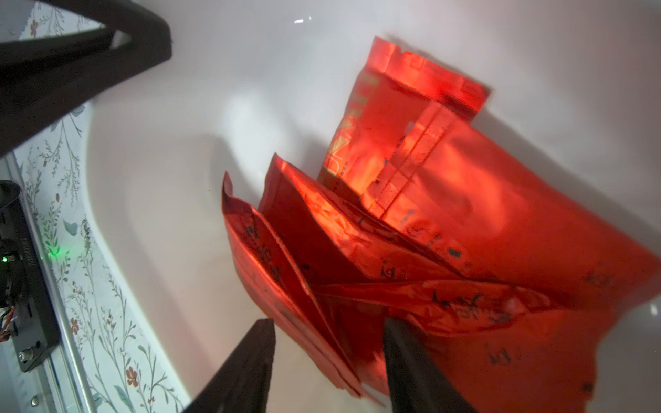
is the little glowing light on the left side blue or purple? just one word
green

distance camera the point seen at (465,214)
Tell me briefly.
Somewhere near 91 mm.

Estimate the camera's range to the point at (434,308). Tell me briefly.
Its depth is about 83 mm.

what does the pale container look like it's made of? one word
plastic

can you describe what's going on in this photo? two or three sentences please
a few shiny red packets lie in a smooth white container, with the dark fingers of a gripper reaching in from the bottom edge. another dark piece pokes in at the top left. past the container's edge on the left there's a white surface with a floral pattern and some dark equipment with a small green light.

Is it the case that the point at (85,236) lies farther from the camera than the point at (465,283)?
yes

